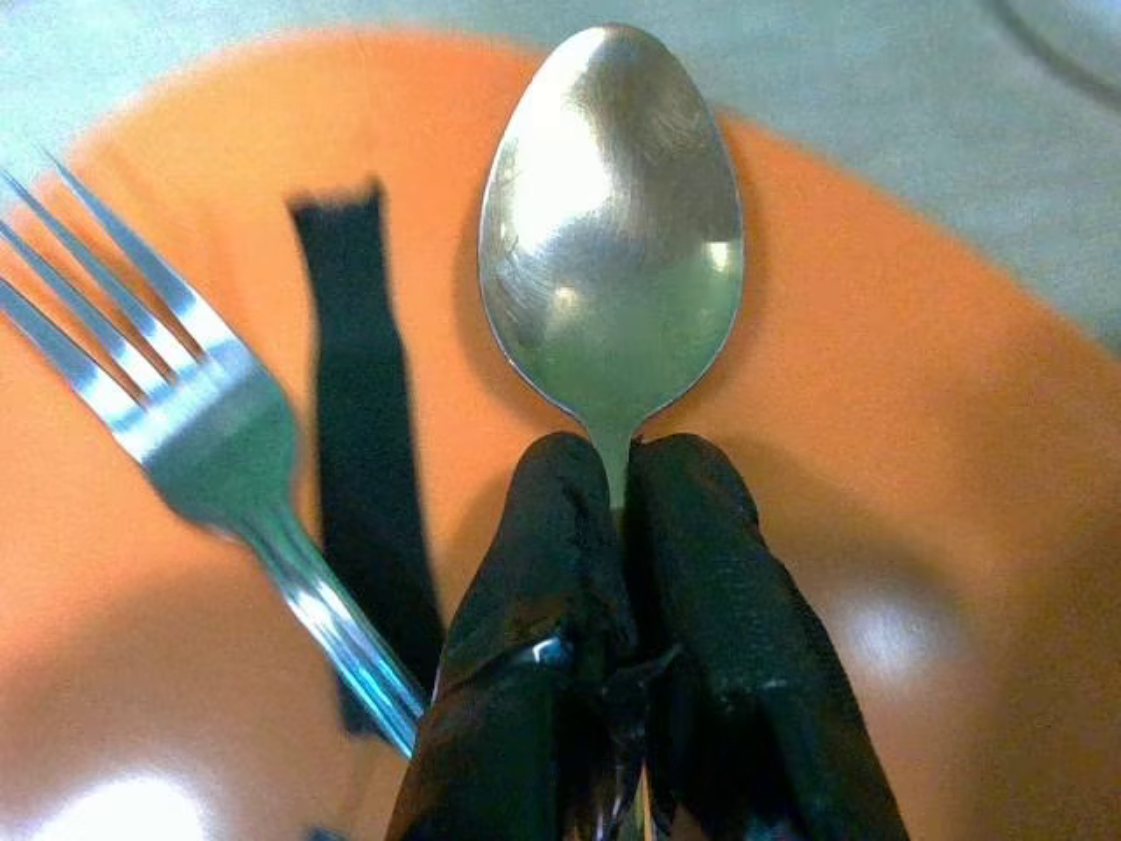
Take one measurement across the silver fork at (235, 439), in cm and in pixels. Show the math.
Actual size: about 2.3 cm
Opposite edges: (165, 499), (286, 397)
Size in the image = sqrt((286 - 165)^2 + (499 - 397)^2) = 158 px
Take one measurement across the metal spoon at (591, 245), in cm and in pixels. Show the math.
Actual size: about 4.5 cm
Opposite edges: (489, 181), (727, 331)
Size in the image = sqrt((727 - 489)^2 + (331 - 181)^2) = 281 px
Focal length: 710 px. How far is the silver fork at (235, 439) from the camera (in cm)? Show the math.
Distance = focal length * actual size / size in the image = 710 * 2.3 / 158 = 10.3 cm
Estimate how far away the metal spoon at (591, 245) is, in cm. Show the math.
Distance = focal length * actual size / size in the image = 710 * 4.5 / 281 = 11.4 cm
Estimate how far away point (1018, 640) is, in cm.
9.5
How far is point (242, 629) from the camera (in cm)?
10.3
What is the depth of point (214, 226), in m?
0.12
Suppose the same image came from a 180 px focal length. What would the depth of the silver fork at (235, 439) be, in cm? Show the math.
Distance = focal length * actual size / size in the image = 180 * 2.3 / 158 = 2.6 cm
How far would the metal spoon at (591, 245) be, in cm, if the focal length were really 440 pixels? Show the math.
Distance = focal length * actual size / size in the image = 440 * 4.5 / 281 = 7.0 cm
